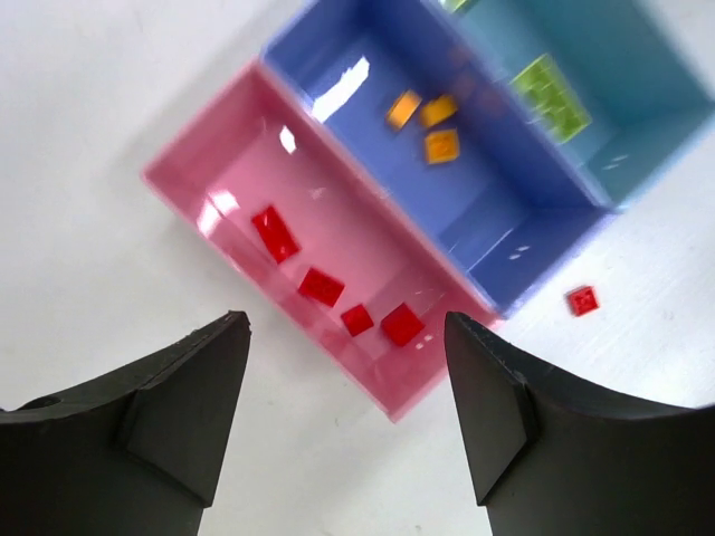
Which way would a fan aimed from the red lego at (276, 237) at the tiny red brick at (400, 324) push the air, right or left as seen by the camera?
right
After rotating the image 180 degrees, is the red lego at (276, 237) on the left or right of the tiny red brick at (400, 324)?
right
